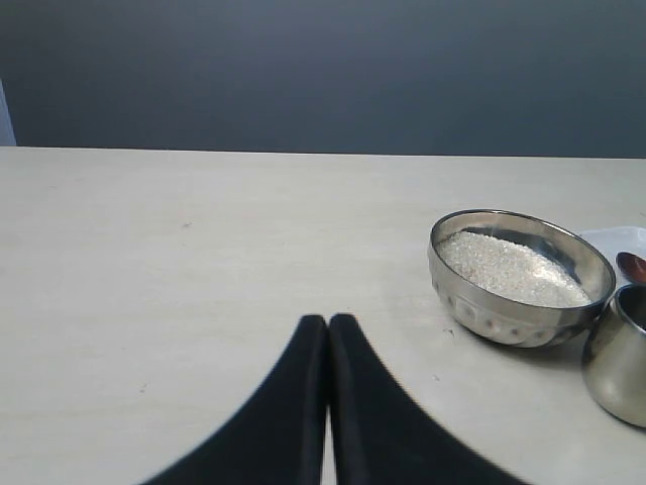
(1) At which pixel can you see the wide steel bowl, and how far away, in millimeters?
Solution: (x=520, y=276), 446 millimeters
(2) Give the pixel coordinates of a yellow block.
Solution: I can't spot any yellow block.
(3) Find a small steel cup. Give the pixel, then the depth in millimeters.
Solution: (x=620, y=353), 339 millimeters
